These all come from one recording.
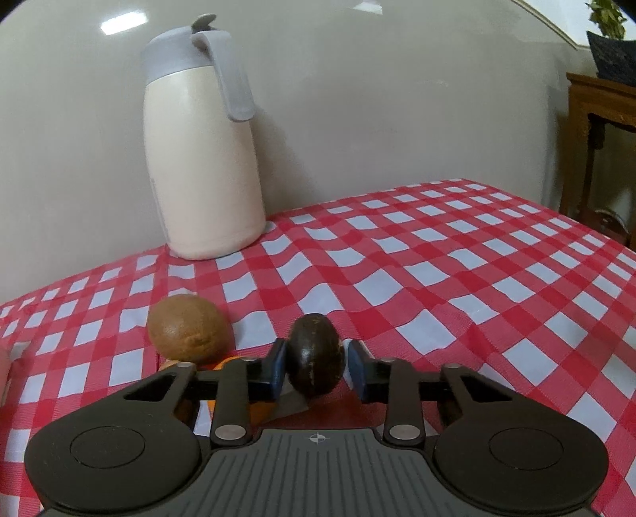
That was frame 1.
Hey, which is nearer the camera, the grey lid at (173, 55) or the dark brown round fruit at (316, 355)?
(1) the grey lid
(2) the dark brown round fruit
(2) the dark brown round fruit
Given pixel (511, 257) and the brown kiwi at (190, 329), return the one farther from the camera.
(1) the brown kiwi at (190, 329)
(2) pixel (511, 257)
(2) pixel (511, 257)
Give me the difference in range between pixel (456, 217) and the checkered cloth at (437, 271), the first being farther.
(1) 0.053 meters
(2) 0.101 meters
(2) 0.101 meters
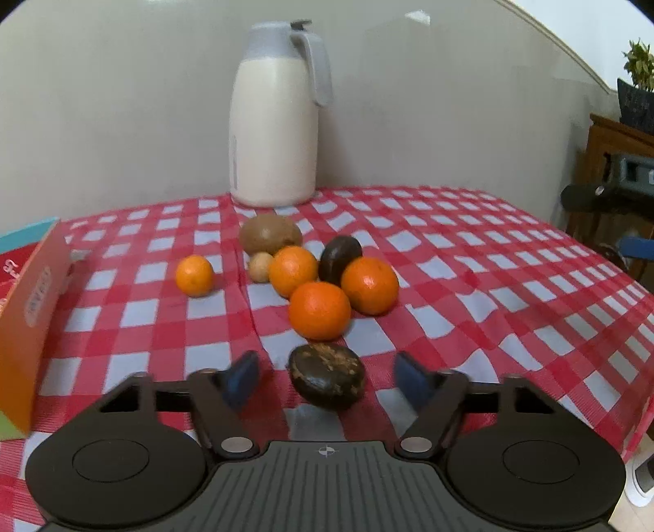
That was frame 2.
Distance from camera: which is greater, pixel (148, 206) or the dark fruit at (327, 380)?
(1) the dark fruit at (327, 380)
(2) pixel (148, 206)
(2) pixel (148, 206)
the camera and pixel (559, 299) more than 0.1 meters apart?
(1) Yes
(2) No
(1) Yes
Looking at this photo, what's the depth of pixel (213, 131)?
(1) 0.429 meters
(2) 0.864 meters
(1) 0.429 meters
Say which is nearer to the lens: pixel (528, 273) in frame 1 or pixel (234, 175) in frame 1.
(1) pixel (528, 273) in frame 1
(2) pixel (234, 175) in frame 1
(1) pixel (528, 273) in frame 1
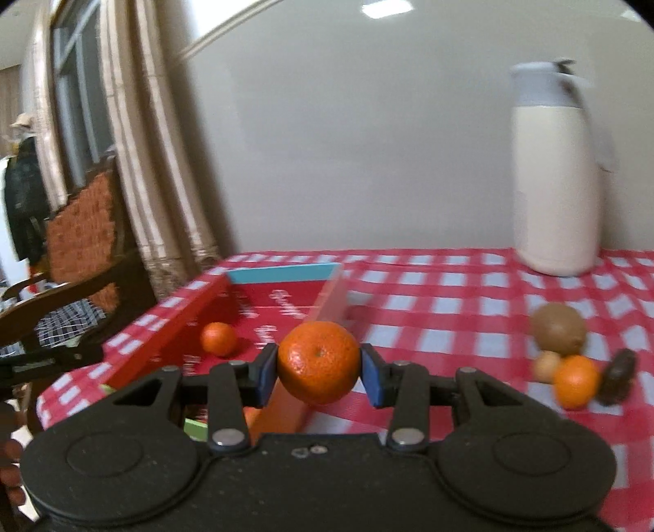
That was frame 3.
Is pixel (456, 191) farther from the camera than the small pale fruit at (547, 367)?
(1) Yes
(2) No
(1) Yes
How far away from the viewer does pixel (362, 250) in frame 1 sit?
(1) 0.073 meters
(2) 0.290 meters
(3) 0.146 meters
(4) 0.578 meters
(2) 0.290 meters
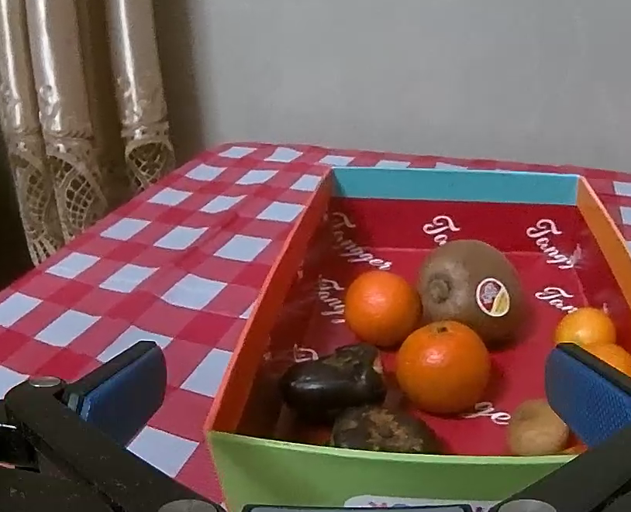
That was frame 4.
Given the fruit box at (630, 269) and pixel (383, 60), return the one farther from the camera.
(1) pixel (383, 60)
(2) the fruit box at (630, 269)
(1) pixel (383, 60)
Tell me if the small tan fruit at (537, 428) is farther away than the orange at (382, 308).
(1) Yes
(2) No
(2) No
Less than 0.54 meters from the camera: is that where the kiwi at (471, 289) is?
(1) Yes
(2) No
(1) Yes
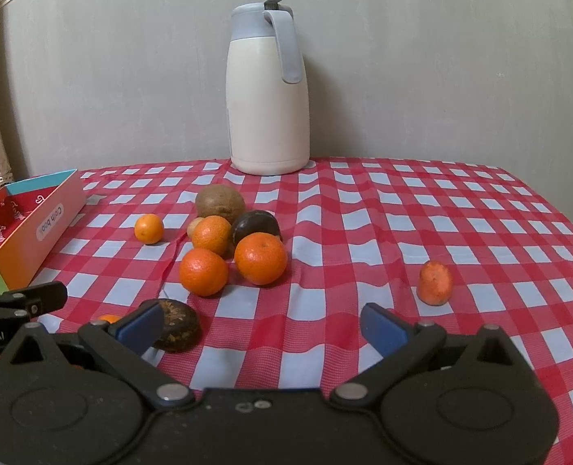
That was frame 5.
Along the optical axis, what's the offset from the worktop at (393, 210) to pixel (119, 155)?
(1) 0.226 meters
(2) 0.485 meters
(1) 0.226 meters
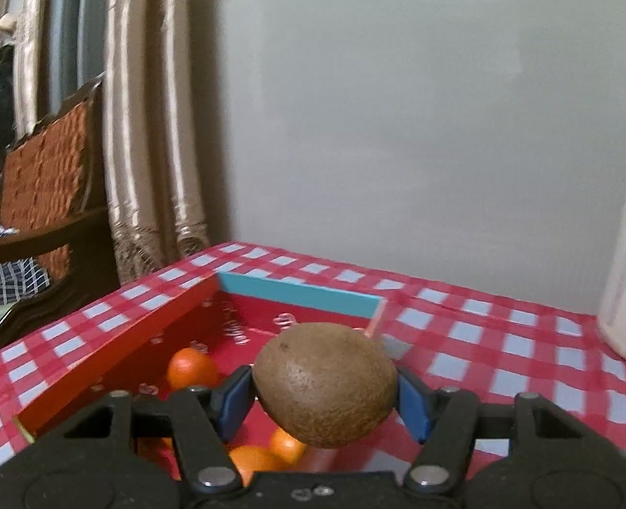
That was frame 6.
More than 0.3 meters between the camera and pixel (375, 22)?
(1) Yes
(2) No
(1) Yes
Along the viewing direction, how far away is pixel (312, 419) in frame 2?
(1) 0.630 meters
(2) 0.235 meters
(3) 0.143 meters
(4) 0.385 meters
(3) 0.143 meters
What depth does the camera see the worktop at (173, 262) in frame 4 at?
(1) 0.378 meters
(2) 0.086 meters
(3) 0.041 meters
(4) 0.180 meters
(1) 0.378 meters
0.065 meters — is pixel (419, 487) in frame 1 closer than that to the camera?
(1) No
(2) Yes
(2) Yes
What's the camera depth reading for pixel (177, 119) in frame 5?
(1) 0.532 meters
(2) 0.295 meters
(1) 0.532 meters
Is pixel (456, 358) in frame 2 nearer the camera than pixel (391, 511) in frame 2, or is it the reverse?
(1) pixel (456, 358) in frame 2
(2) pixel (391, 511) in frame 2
(2) pixel (391, 511) in frame 2
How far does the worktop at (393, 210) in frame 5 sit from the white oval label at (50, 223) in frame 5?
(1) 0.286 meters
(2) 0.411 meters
(2) 0.411 meters
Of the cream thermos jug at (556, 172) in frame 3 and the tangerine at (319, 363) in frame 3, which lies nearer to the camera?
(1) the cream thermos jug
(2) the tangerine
(2) the tangerine
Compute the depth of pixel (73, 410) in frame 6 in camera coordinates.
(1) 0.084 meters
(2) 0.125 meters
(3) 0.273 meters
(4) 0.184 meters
(4) 0.184 meters
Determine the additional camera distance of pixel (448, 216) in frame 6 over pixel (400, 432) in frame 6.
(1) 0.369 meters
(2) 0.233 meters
(2) 0.233 meters
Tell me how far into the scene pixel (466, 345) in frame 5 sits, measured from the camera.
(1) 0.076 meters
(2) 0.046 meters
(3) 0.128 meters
(1) 0.076 meters
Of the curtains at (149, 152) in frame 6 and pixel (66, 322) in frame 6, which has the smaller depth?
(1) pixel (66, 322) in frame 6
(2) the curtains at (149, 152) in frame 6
(1) pixel (66, 322) in frame 6
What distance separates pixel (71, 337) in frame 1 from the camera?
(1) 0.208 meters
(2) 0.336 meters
(1) 0.208 meters
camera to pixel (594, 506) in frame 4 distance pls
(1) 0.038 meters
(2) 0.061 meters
(2) 0.061 meters
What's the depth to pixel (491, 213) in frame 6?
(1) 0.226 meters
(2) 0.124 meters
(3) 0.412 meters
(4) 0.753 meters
(3) 0.412 meters
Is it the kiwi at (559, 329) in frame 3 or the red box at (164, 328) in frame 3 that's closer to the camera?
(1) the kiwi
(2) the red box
(1) the kiwi
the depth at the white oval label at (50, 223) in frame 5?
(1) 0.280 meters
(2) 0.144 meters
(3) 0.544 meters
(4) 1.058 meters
(1) 0.280 meters
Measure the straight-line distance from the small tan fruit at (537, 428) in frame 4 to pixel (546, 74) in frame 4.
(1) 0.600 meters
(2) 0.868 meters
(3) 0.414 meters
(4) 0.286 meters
(3) 0.414 meters
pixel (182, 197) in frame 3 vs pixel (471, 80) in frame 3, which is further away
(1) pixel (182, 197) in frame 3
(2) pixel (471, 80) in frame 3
(1) pixel (182, 197) in frame 3
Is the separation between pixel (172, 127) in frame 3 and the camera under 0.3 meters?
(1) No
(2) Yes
(1) No
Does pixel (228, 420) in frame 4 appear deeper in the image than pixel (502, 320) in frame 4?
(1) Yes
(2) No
(2) No
